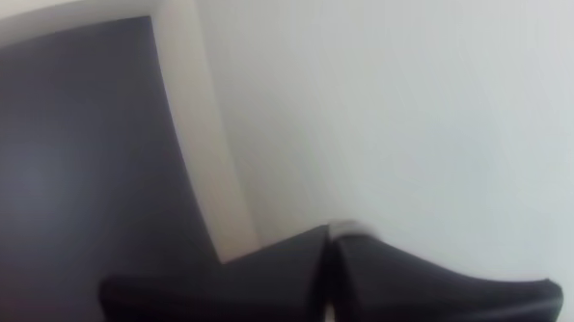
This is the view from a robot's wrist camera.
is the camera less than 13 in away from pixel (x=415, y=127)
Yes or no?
No

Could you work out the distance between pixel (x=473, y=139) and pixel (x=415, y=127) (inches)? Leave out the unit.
5.2

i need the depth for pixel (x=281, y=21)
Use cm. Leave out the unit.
86.3

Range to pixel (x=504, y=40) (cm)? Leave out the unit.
45.9

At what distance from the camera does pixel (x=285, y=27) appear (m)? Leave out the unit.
0.859

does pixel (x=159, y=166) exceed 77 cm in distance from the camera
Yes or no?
Yes

